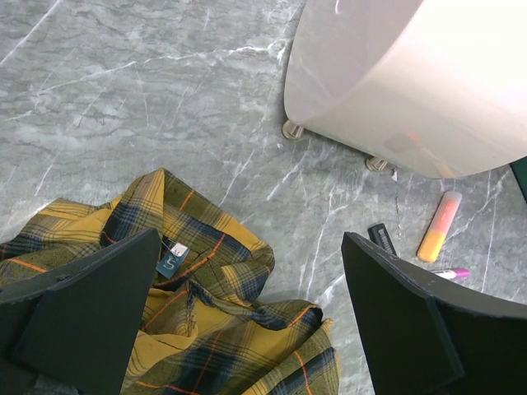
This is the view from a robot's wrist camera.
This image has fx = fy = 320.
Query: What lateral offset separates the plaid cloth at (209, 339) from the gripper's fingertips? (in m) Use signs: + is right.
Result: -0.042
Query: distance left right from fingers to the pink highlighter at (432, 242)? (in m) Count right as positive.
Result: 0.232
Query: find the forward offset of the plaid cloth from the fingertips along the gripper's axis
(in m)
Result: 0.006
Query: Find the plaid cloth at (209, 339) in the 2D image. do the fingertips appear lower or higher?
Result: higher
